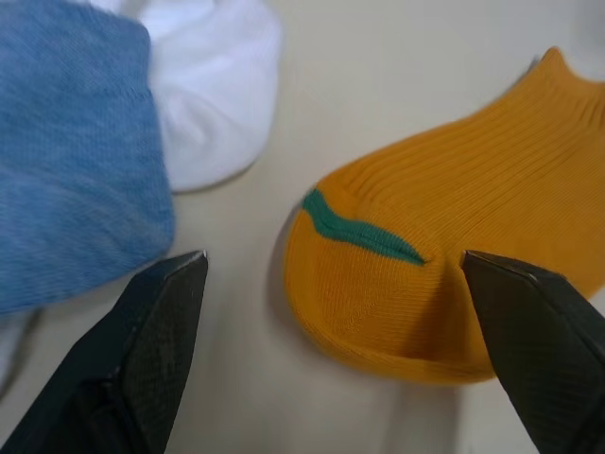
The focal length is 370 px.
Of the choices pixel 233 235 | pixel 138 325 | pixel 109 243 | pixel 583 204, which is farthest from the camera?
pixel 583 204

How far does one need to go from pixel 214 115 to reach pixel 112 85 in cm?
3.2

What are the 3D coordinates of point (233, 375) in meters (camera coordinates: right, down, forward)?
(-0.018, 0.038, 0.095)

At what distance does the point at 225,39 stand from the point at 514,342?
0.464ft

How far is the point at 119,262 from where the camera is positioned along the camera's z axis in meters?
0.091

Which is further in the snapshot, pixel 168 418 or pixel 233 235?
pixel 233 235

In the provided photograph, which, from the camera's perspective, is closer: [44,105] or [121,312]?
[121,312]

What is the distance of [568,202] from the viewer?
13.9 centimetres

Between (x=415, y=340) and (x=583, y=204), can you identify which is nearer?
(x=415, y=340)

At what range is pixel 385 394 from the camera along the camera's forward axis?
0.099 meters

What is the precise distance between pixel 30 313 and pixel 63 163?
3.9 cm

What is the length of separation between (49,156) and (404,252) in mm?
99

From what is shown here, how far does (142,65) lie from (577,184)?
16.9 centimetres

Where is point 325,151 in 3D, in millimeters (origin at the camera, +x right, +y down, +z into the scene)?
(9, -28, 139)

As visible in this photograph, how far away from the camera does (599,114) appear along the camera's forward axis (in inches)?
6.63

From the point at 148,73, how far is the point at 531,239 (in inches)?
5.63

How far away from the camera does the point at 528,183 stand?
135mm

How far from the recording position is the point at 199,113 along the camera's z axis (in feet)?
0.419

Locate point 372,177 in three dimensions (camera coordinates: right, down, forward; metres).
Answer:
(0.023, -0.016, 0.120)

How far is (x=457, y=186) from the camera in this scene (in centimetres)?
12.6

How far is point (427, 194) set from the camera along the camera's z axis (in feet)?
0.397

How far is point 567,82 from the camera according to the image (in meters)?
0.175

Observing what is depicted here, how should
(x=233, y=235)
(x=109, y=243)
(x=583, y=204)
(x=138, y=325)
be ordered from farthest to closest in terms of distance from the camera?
1. (x=583, y=204)
2. (x=233, y=235)
3. (x=109, y=243)
4. (x=138, y=325)
